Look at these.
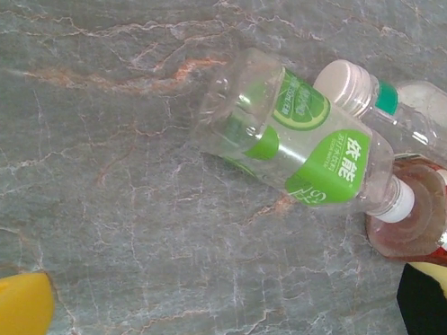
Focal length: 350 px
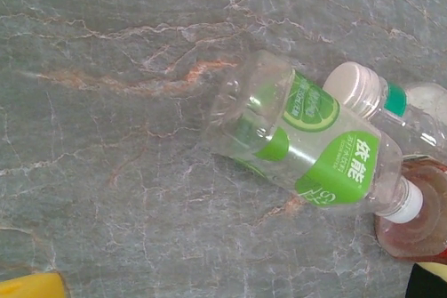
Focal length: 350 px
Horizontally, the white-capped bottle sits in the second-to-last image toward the right.
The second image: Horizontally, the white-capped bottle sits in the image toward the right.
